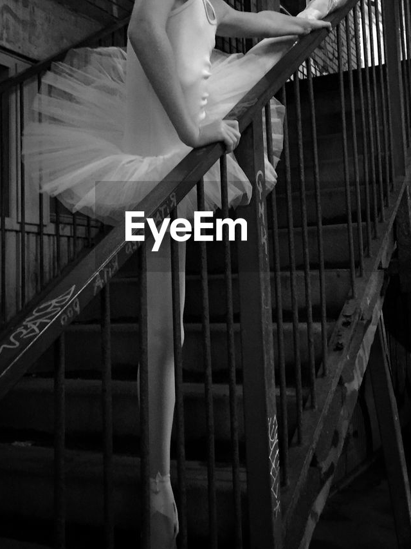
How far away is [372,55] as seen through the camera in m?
3.19

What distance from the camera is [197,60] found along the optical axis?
1749 millimetres

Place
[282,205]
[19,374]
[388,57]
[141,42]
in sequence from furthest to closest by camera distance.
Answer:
[282,205] → [388,57] → [141,42] → [19,374]

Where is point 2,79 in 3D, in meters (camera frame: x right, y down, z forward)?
(-1.16, -1.11, 3.51)

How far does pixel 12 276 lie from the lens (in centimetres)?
354

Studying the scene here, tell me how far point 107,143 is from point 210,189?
34 cm

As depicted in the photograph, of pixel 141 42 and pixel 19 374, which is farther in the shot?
pixel 141 42

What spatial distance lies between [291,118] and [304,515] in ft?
10.5

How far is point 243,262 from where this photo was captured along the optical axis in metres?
1.77

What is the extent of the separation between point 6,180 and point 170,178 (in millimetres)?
2433

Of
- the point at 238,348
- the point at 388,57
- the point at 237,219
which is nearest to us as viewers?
the point at 237,219

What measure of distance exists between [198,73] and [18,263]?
217 cm

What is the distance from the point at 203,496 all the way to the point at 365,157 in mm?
1577

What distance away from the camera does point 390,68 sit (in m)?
3.15

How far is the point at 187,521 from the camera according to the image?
77.9 inches

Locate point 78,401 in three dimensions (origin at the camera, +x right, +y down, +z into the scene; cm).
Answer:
(-50, 50, 252)

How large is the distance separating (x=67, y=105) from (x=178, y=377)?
109 centimetres

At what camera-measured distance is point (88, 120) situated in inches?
78.4

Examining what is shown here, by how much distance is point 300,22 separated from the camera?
86.0 inches

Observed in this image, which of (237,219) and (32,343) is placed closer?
(32,343)

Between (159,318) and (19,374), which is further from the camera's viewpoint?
(159,318)

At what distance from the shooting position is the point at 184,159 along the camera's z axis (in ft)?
4.85

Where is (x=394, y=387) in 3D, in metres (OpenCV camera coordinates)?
(2.17, 1.29, 7.42)
